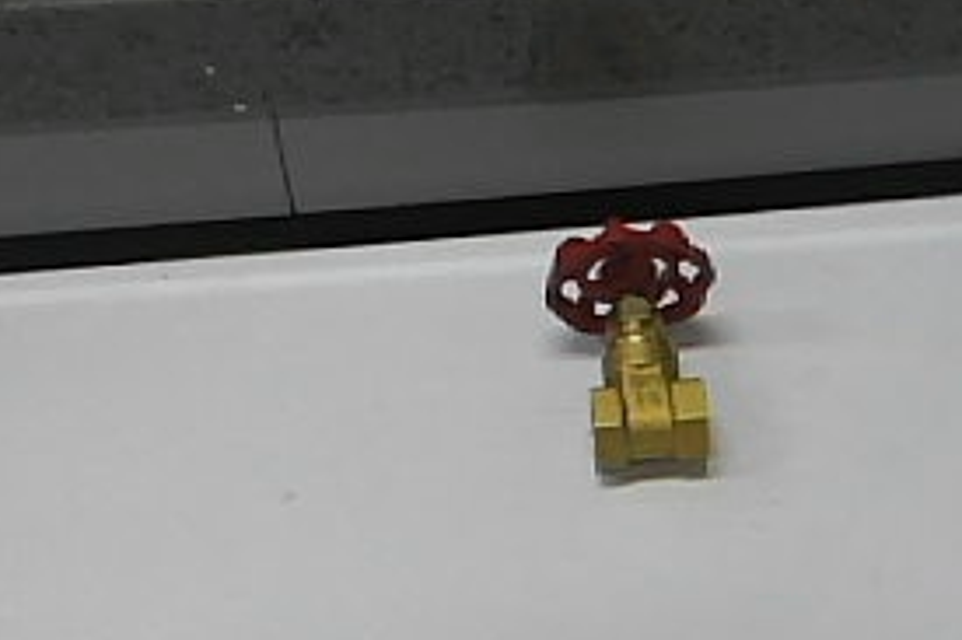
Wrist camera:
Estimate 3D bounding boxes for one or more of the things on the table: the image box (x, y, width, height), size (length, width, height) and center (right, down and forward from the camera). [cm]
- brass valve: [546, 220, 168, 256]; [7.3, 5.2, 3.8]; [4.2, 0.9, 51.1] cm

